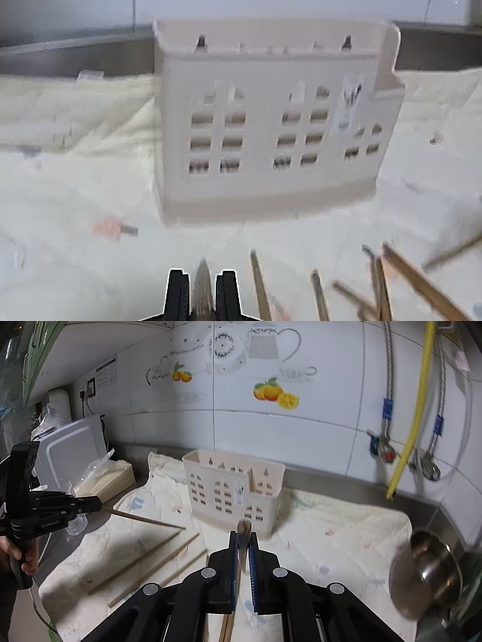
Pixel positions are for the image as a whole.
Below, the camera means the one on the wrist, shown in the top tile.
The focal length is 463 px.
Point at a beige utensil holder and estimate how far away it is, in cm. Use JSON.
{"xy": [273, 127], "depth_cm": 31.4}
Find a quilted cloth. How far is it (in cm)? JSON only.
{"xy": [20, 208], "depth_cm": 34.3}
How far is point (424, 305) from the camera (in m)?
0.297
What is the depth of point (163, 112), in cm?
30.4
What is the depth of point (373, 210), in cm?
37.9
